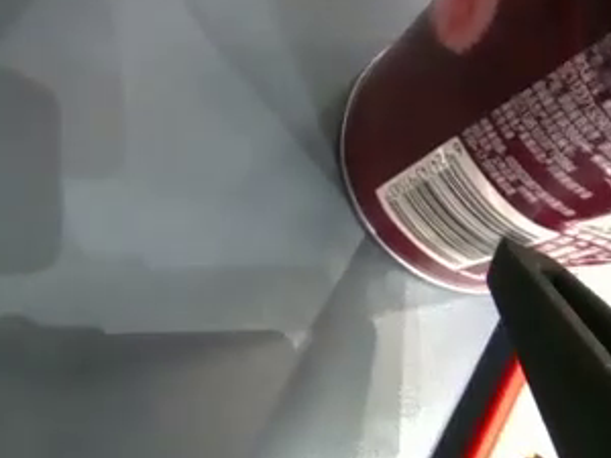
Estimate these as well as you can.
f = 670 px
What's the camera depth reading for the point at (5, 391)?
133 mm or so.

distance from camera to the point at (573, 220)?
117 mm or so.

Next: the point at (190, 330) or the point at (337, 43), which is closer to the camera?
The nearer one is the point at (190, 330).

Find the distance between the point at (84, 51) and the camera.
Roughly 155 mm.

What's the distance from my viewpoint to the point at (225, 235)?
It's about 155 mm away.

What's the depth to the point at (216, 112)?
Approximately 161 mm.

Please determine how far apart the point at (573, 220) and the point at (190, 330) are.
Close to 78 mm.

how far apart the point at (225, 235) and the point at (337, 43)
Best guess: 57 mm.

